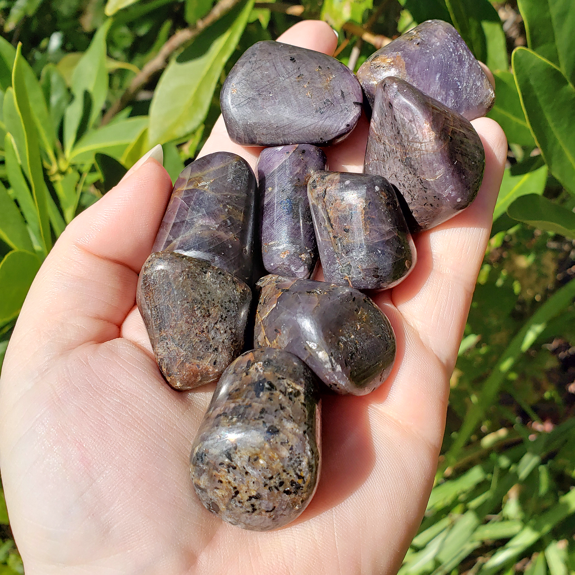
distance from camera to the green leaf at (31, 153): 250 millimetres
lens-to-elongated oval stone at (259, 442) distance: 204 millimetres
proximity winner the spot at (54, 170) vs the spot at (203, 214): the spot at (203, 214)
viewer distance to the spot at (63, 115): 304 millimetres
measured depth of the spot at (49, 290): 228 millimetres
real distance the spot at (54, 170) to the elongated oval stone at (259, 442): 147 millimetres
